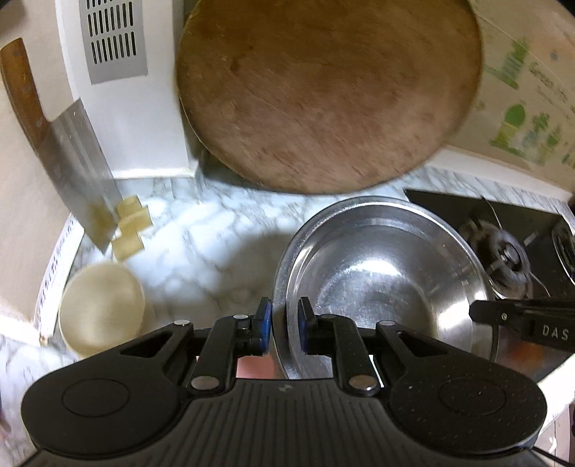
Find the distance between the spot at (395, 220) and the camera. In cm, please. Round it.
about 19 cm
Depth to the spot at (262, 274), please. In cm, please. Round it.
about 32 cm
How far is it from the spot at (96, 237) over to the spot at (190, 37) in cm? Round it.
about 27 cm
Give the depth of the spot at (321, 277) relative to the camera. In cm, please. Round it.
about 18 cm
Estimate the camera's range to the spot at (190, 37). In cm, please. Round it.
about 19 cm
